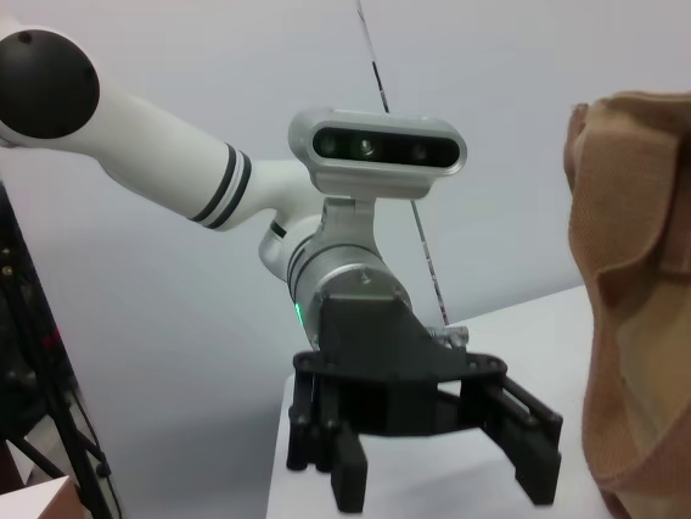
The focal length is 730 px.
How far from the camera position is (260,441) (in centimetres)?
85.6

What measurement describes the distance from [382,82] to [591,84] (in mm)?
227

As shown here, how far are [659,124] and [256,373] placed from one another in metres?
0.63

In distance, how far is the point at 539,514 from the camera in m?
0.42

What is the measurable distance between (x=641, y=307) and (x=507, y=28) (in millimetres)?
552

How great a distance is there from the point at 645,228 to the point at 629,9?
22.80 inches

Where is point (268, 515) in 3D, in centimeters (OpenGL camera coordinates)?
(-5.3, -17.6, -51.4)

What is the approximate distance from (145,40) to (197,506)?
1.726 ft

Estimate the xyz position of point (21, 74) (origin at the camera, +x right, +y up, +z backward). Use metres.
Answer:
(-0.183, 0.104, -0.425)

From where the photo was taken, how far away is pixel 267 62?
0.80 metres

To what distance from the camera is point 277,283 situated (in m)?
0.82

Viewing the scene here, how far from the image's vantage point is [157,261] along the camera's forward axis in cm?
81.7

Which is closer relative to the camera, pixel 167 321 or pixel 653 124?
pixel 653 124

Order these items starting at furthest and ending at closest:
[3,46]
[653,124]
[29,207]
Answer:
1. [29,207]
2. [3,46]
3. [653,124]

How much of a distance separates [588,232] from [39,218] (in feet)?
2.17

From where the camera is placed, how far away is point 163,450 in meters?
0.86

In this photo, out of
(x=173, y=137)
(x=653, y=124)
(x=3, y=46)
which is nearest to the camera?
(x=653, y=124)

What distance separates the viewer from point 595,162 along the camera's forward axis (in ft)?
0.98

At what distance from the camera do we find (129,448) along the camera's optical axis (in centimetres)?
85.8

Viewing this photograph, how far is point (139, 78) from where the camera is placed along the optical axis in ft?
2.63

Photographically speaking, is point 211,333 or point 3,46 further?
point 211,333

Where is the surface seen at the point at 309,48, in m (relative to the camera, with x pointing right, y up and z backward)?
(-0.039, 0.228, -0.795)
